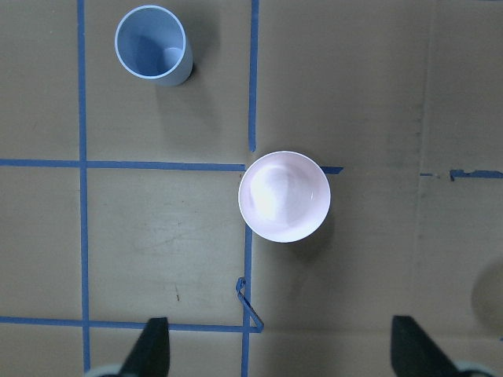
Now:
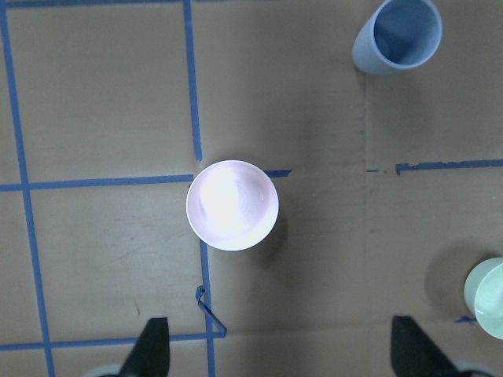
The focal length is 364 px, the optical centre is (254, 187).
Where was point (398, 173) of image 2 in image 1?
[453, 180]
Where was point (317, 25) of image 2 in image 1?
[381, 25]
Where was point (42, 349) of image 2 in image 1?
[80, 327]
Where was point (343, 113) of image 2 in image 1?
[400, 114]
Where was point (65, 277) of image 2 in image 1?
[111, 256]
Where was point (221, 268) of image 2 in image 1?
[264, 260]
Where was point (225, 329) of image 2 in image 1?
[262, 324]
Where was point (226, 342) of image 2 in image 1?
[262, 337]
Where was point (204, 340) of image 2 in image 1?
[241, 333]
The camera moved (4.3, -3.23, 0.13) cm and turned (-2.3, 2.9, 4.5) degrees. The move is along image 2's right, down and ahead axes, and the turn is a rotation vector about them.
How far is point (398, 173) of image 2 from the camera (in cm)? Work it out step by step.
Match in image 1: (453, 180)
Lens distortion: small
Corrected for the turn = (453, 180) rotated by (2.3, -2.9, -4.5) degrees = (428, 151)
Shift in x = 428 - 398 = 30 px
Pixels from centre = 428 - 254 = 174 px
Depth = (focal length · move right - pixels from centre · move ahead) / shift = (364 · 4.3 - 174 · 0.13) / 30 = (1565.2 - 22.62) / 30 = 1542.58 / 30 = 51.4 cm
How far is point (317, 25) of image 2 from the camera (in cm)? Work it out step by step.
Match in image 1: (381, 25)
Lens distortion: small
Corrected for the turn = (381, 25) rotated by (2.3, -2.9, -4.5) degrees = (349, 1)
Shift in x = 349 - 317 = 32 px
Pixels from centre = 349 - 254 = 95 px
Depth = (focal length · move right - pixels from centre · move ahead) / shift = (364 · 4.3 - 95 · 0.13) / 32 = (1565.2 - 12.35) / 32 = 1552.85 / 32 = 48.5 cm
